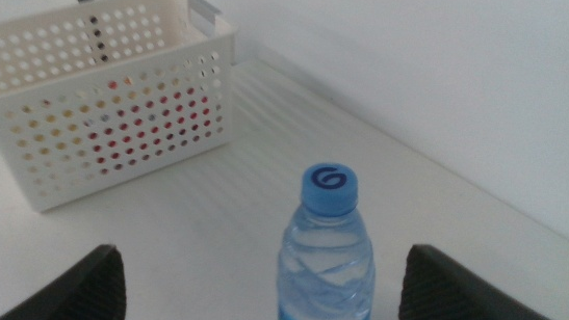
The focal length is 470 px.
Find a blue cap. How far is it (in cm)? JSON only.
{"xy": [330, 178], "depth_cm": 26.4}
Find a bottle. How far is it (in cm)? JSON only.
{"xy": [326, 282], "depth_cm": 28.2}
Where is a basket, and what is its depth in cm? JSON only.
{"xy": [94, 87], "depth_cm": 42.3}
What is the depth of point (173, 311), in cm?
38.7
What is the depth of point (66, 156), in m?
0.46
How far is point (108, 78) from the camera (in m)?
0.42
